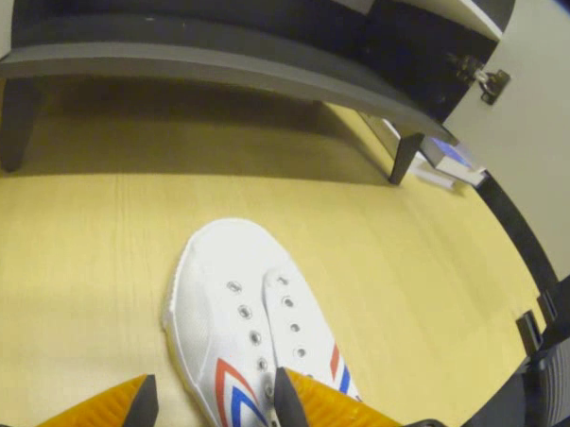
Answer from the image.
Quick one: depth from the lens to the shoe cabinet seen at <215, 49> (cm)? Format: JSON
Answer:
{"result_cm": 20.3}
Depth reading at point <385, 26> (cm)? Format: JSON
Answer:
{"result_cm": 38.3}
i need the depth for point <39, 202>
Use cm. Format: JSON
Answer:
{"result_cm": 17.8}
